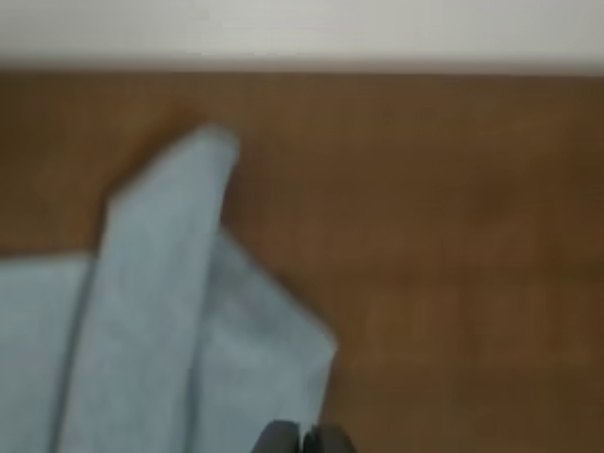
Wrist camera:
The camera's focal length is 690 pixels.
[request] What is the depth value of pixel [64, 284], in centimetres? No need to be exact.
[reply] 31 cm.
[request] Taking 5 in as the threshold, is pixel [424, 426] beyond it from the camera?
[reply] Yes.
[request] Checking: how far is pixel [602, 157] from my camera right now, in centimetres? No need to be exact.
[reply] 33 cm.
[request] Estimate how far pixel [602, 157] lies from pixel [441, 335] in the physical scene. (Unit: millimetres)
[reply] 119 mm.
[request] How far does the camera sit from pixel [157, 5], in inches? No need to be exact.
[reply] 12 in.
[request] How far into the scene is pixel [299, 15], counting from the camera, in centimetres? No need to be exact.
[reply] 31 cm.
